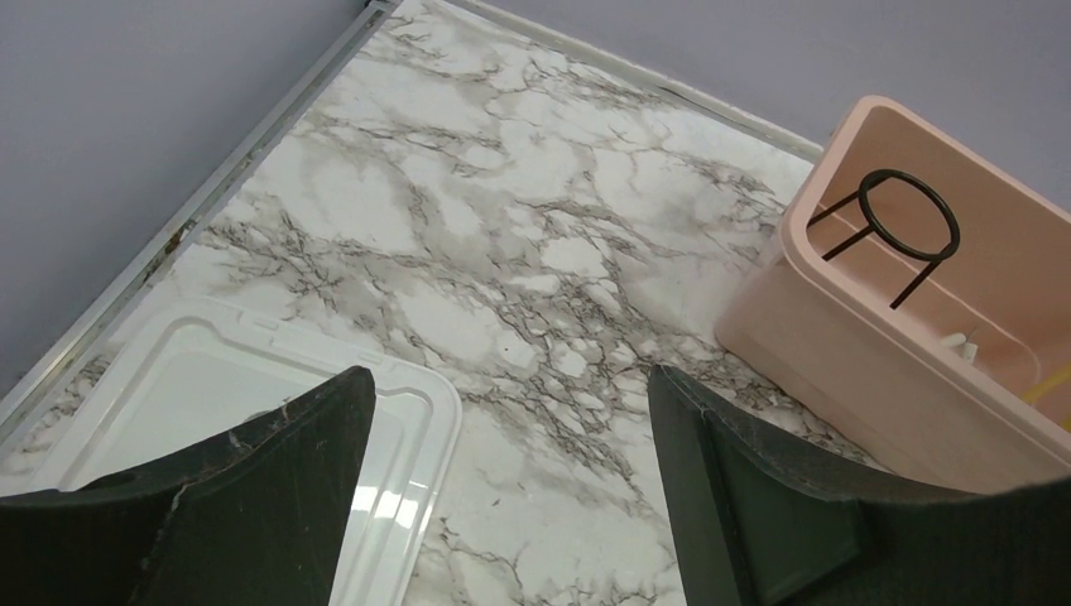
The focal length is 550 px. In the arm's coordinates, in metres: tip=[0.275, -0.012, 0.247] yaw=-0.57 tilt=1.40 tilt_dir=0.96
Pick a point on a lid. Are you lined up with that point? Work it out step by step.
Lid: pixel (214, 362)
Where the gripper would land if it went straight down: (442, 520)
Gap right in the image ≈ -0.155 m
Gap up in the image ≈ 0.087 m
Image right, in the arm's axes = (cos(yaw), sin(yaw)) = (cos(-0.57), sin(-0.57)) = (0.842, -0.540)
Image up, in the arm's axes = (-sin(yaw), cos(yaw)) = (0.540, 0.842)
Move = gap right × image right + gap up × image up = -0.155 × (0.842, -0.540) + 0.087 × (0.540, 0.842) = (-0.084, 0.157) m
New position = tip + move = (0.275, -0.012) + (-0.084, 0.157) = (0.191, 0.145) m
Distance to move = √((-0.084)² + 0.157²) = 0.178 m
Lined up (within 0.02 m)? 0.178 ≥ 0.02, so no
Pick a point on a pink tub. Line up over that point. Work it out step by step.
Pink tub: pixel (927, 407)
Where the gripper would land if it went straight down: (442, 520)
Gap right in the image ≈ 0.301 m
Gap up in the image ≈ 0.064 m
Image right, in the arm's axes = (cos(yaw), sin(yaw)) = (cos(-0.57), sin(-0.57)) = (0.842, -0.540)
Image up, in the arm's axes = (-sin(yaw), cos(yaw)) = (0.540, 0.842)
Move = gap right × image right + gap up × image up = 0.301 × (0.842, -0.540) + 0.064 × (0.540, 0.842) = (0.288, -0.109) m
New position = tip + move = (0.275, -0.012) + (0.288, -0.109) = (0.563, -0.121) m
Distance to move = √(0.288² + (-0.109)²) = 0.308 m
Already lined up (within 0.02 m)? 0.308 ≥ 0.02, so no
